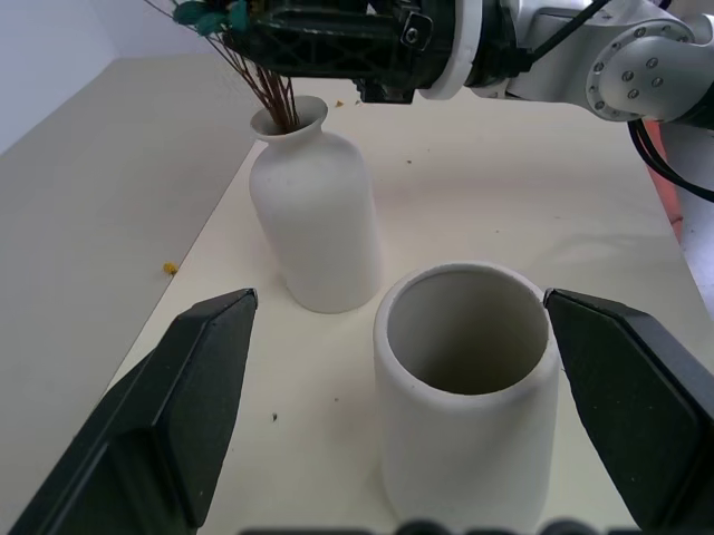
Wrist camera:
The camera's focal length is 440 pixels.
**What's the z-distance of the spot at pixel (x=632, y=392) from the camera? (in metres) A rough figure will do. Reply in plain English.**
Seen from the camera, the spot at pixel (x=632, y=392) lies at a depth of 0.07 m.

**For the log: distance between the spot at pixel (x=210, y=190) and the spot at pixel (x=66, y=385)? (in metres) A rough figure will do. Reply in plain English.**
The distance separating the spot at pixel (x=210, y=190) and the spot at pixel (x=66, y=385) is roughly 0.23 m.

**Determine whether the spot at pixel (x=210, y=190) is located at a distance greater than 0.2 m from the camera. Return a boolean.**
True

**If I drew a straight line from the spot at pixel (x=364, y=475) to the spot at pixel (x=604, y=45), how long would it be? (in metres) A rough figure will do. Reply in plain English.**
Between the spot at pixel (x=364, y=475) and the spot at pixel (x=604, y=45), the distance is 0.26 m.

**Find the distance between the spot at pixel (x=614, y=448) and the camera. (in metres) A rough figure will do. Reply in plain English.**
Along the camera's viewing axis, the spot at pixel (x=614, y=448) is 0.08 m out.

